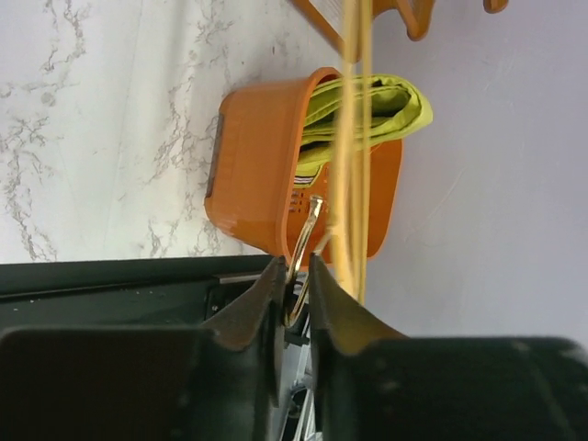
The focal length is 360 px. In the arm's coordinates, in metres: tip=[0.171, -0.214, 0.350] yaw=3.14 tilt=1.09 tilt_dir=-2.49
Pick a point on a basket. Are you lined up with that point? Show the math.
Basket: at (249, 165)
Spot straight below the gripper: left of the picture
Offset right in the picture: about 0.251 m
Offset up in the picture: about -0.010 m
Picture right, in the arm's axes = (cos(yaw), sin(yaw)) = (cos(3.14), sin(3.14)) = (-1.000, 0.002)
Picture up, in the arm's axes = (-sin(yaw), cos(yaw)) = (-0.002, -1.000)
Move = offset right * picture right + offset up * picture up = 0.251 * (-1.000, 0.002) + (-0.010) * (-0.002, -1.000) = (-0.251, 0.011) m
Target = tip + move = (0.171, -0.214) + (-0.251, 0.011) = (-0.080, -0.203) m
Distance to move = sqrt((-0.251)^2 + 0.011^2) = 0.251 m
Lined up (within 0.02 m)? 0.251 >= 0.02, so no
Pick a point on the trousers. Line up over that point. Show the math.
Trousers: at (404, 107)
Spot straight below the gripper: left of the picture
Offset right in the picture: about 0.340 m
Offset up in the picture: about 0.064 m
Picture right, in the arm's axes = (cos(yaw), sin(yaw)) = (cos(3.14), sin(3.14)) = (-1.000, 0.002)
Picture up, in the arm's axes = (-sin(yaw), cos(yaw)) = (-0.002, -1.000)
Move = offset right * picture right + offset up * picture up = 0.340 * (-1.000, 0.002) + 0.064 * (-0.002, -1.000) = (-0.340, -0.063) m
Target = tip + move = (0.171, -0.214) + (-0.340, -0.063) = (-0.169, -0.277) m
Distance to move = sqrt((-0.340)^2 + (-0.063)^2) = 0.346 m
Lined up already (within 0.02 m)? 0.346 >= 0.02, so no
